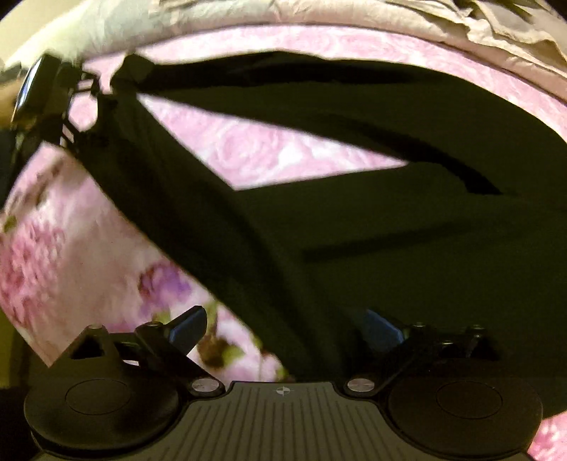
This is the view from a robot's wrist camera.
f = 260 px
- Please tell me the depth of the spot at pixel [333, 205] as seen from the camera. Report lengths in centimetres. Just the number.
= 20.7
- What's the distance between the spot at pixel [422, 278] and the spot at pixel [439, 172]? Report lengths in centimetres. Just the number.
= 10.8
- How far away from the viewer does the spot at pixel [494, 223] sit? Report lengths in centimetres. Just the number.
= 16.7
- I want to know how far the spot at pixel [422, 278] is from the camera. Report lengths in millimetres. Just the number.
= 174
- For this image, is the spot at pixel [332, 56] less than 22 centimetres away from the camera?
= no
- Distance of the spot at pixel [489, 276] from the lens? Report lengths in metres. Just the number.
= 0.157
